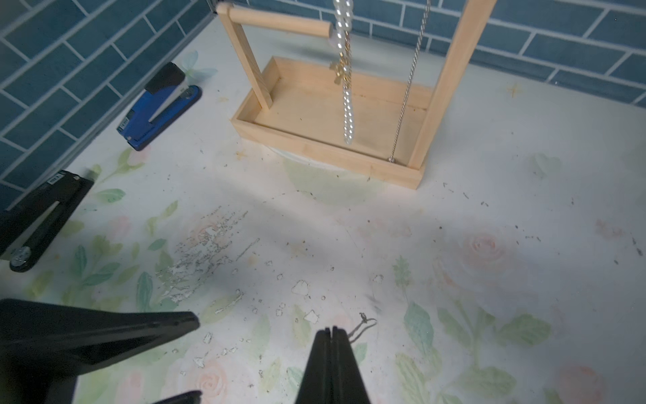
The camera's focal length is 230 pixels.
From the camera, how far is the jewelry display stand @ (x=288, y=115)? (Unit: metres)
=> About 0.404 metres.
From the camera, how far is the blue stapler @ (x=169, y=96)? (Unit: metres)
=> About 0.408 metres.
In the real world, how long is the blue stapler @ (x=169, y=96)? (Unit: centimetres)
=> About 14.2 centimetres.
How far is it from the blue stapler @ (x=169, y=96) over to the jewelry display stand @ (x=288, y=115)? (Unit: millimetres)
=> About 218 millimetres.
